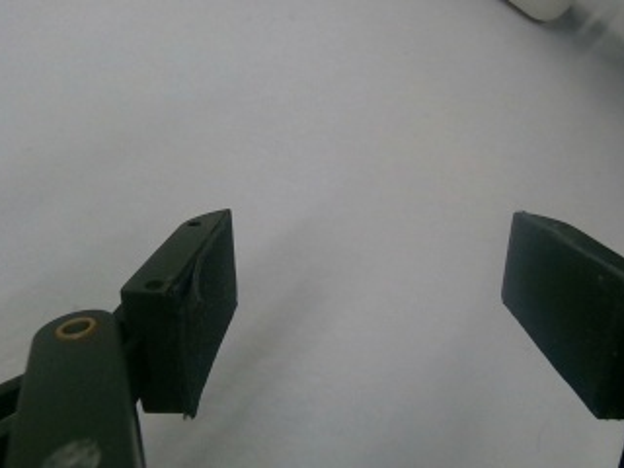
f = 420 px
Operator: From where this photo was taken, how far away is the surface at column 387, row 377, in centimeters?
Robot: Approx. 15.6 centimeters.
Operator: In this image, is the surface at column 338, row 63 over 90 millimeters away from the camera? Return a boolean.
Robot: True
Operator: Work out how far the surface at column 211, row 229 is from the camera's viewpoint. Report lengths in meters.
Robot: Approx. 0.091 meters.
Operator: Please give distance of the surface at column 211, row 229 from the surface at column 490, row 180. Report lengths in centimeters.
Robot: Approx. 17.6 centimeters.
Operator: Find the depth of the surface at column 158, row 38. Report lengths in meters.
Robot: Approx. 0.208 meters.
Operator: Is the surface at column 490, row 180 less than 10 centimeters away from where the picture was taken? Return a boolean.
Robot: False
